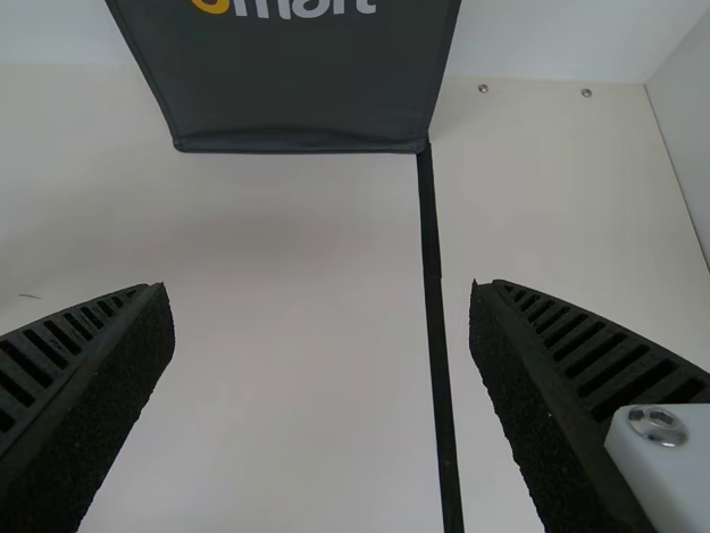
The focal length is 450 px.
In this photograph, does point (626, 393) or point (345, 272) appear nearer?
point (626, 393)

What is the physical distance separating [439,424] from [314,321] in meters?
0.153

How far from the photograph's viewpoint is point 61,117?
0.534 meters

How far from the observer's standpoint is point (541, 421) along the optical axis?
0.076 metres

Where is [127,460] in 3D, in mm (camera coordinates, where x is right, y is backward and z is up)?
(-198, -384, -169)

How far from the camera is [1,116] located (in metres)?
0.531

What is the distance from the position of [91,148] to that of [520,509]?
0.589 m

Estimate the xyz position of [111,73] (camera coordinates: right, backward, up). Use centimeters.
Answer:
(-31.3, -56.6, 24.9)

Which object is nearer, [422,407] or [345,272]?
[422,407]

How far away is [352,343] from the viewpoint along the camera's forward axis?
437 mm

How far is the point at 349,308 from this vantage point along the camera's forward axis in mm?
452

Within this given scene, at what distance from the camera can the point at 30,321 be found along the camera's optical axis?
43.5cm

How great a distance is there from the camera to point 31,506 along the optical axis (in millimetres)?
62

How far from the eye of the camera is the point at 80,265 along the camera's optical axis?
458 mm

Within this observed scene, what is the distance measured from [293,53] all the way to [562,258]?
348 mm

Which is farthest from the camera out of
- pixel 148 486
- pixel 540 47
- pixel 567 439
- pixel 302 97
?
pixel 540 47

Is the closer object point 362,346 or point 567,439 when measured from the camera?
point 567,439

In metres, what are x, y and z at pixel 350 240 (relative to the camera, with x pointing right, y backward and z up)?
(-0.005, -0.484, 0.028)

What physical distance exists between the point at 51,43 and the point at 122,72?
82mm

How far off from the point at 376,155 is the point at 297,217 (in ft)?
0.413

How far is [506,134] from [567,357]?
528mm

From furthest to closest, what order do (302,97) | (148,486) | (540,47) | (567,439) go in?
(540,47) → (302,97) → (148,486) → (567,439)

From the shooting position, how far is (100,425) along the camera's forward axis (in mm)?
80
